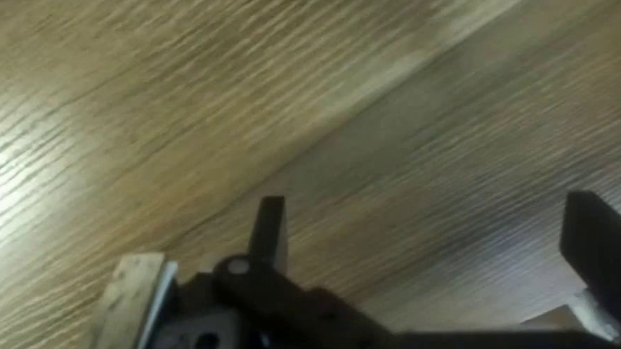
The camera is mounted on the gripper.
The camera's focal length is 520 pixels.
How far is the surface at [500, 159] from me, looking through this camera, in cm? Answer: 20.2 cm
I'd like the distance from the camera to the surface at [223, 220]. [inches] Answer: 8.1 in
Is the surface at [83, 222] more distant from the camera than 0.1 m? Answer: yes
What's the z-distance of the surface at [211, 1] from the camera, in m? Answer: 0.155 m
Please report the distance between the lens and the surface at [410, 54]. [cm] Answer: 17.1 cm
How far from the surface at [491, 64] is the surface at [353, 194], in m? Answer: 0.071 m
